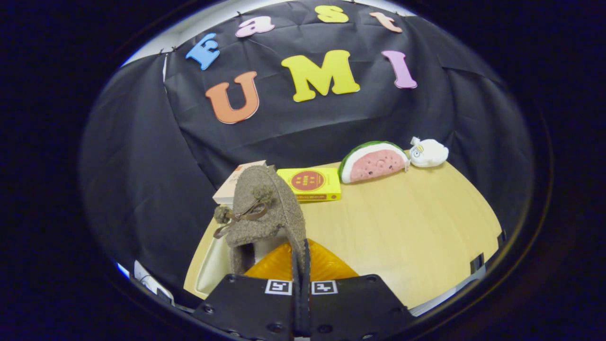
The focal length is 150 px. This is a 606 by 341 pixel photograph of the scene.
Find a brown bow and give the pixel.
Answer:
(265,208)

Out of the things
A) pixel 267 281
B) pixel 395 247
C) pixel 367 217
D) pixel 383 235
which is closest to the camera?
pixel 267 281

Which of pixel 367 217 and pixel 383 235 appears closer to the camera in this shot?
pixel 383 235

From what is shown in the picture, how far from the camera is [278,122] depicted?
783mm

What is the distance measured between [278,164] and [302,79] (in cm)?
58.5

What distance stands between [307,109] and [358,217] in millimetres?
638

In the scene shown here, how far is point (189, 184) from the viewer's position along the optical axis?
80.3cm

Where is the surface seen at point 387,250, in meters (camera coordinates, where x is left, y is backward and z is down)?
(-0.208, -0.308, 0.233)

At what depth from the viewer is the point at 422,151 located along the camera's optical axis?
19.92 inches

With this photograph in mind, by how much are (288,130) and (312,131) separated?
5.11 inches

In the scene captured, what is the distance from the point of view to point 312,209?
0.522 meters

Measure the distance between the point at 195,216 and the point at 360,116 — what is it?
128.6 cm

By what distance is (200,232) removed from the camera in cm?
82.0

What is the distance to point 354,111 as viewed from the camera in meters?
0.725

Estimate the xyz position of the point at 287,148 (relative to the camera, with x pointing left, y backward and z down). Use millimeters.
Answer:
(114, -862, -158)

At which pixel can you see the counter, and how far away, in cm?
(416, 227), 33.6 cm

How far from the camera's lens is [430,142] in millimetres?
503

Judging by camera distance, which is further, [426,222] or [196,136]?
[196,136]

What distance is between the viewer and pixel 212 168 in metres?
0.931
